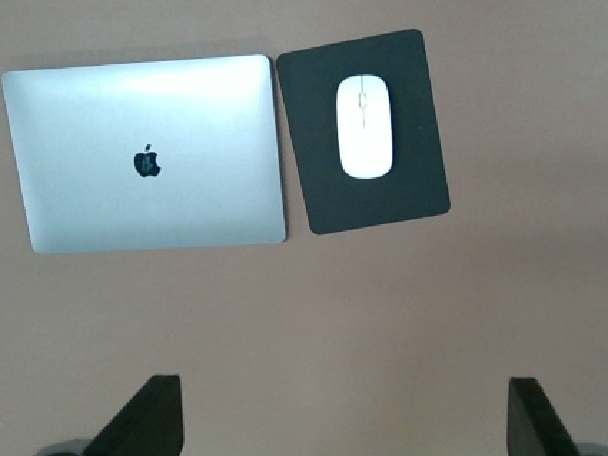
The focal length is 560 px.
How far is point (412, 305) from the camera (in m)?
0.66
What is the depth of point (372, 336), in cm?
66.8
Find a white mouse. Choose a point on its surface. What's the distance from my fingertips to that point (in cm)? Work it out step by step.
Where the fingertips would meet: at (344, 405), depth ≈ 16.4 cm
White mouse: at (364, 103), depth ≈ 59.2 cm
Forward = object depth - fingertip depth = 59.2 - 16.4 = 42.8 cm
Right of the fingertips ≈ -0.6 cm
Down from the fingertips ≈ -16.1 cm
Straight-line distance = √(forward² + right² + down²) = √(42.8² + (-0.6)² + (-16.1)²) = 45.7 cm
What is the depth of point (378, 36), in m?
0.60
